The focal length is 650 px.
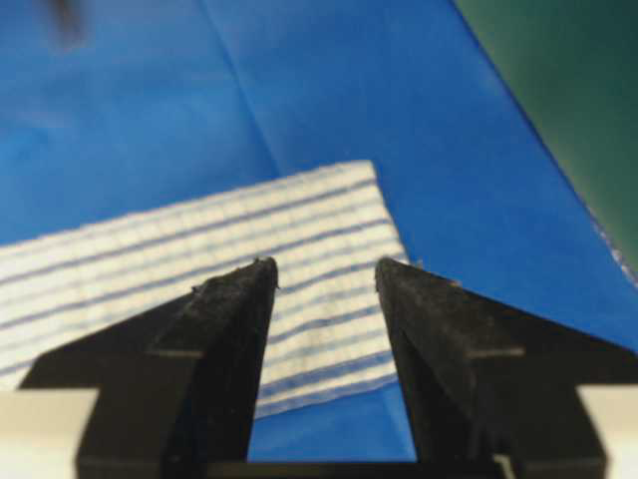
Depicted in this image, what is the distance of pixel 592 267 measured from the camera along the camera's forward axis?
393 mm

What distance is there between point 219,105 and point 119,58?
0.09m

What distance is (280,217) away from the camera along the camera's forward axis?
407 mm

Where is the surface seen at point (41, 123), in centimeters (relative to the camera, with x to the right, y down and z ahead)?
(-18.8, -8.6, 44.6)

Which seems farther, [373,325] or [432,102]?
[432,102]

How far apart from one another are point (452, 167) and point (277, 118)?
0.407ft

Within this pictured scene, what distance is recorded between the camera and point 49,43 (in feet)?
1.59

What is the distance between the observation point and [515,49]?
1.560ft

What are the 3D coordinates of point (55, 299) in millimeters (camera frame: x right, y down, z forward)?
(-150, 29, 373)

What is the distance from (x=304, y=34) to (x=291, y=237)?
181 mm

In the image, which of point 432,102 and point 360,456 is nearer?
point 360,456

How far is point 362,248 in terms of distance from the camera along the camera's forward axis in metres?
0.40

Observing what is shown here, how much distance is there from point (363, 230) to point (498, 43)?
195mm

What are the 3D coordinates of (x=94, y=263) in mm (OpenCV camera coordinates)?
(-131, 9, 386)

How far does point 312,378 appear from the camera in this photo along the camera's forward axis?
35.5cm

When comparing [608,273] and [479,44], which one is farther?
[479,44]

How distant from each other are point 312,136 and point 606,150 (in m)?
0.20

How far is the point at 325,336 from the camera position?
36.7 cm

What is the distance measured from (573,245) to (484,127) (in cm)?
10.4

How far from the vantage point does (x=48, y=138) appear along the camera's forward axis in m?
0.44

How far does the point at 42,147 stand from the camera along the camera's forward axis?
435 millimetres
